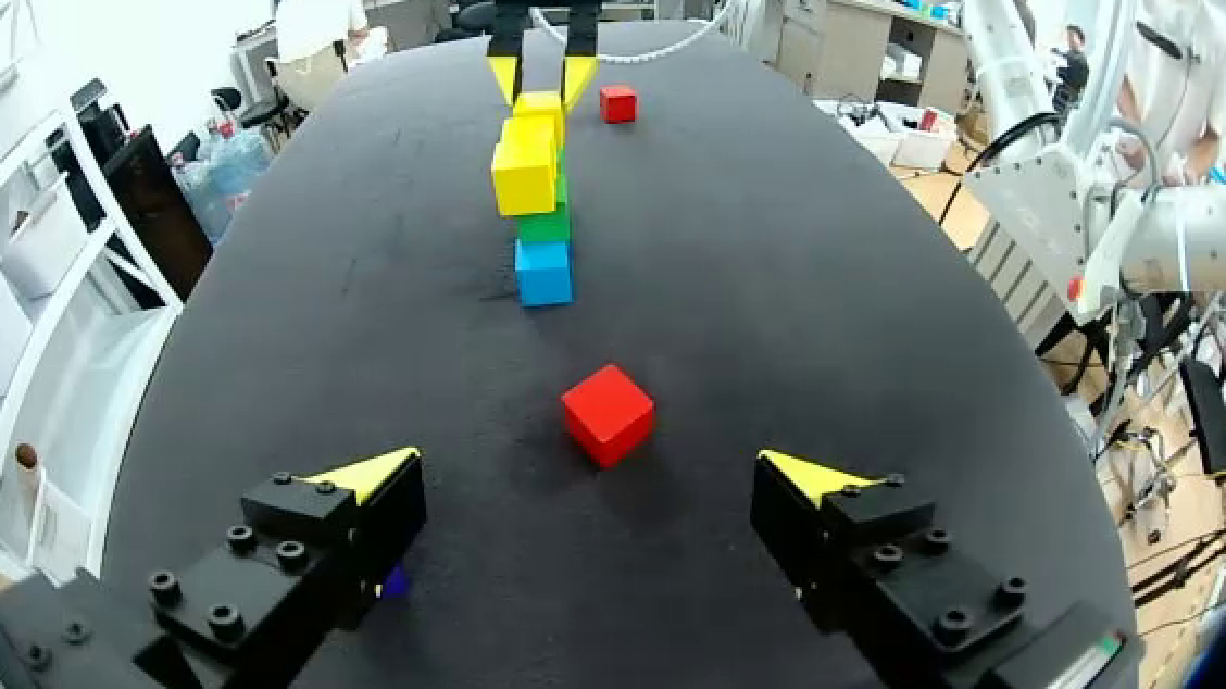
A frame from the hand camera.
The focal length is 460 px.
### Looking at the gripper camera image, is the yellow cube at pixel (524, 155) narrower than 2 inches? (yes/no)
yes

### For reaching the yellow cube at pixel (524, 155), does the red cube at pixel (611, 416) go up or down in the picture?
up

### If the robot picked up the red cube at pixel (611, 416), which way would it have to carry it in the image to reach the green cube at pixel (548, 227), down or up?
up

